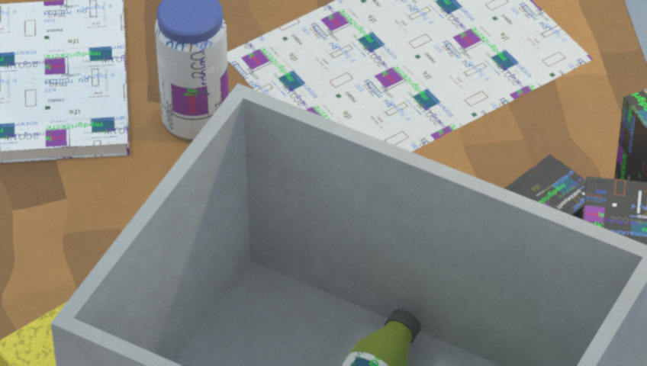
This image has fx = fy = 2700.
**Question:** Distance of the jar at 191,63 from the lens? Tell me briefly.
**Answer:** Close to 2.49 m.

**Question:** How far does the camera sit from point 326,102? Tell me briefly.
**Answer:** Roughly 2.61 m from the viewpoint.

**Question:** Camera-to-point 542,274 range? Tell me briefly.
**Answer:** The depth is 2.27 m.

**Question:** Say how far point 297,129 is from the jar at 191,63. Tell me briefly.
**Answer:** That's roughly 0.22 m.

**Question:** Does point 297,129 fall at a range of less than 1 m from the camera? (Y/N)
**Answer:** N

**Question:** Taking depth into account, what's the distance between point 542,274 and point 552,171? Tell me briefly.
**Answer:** Looks like 0.20 m.

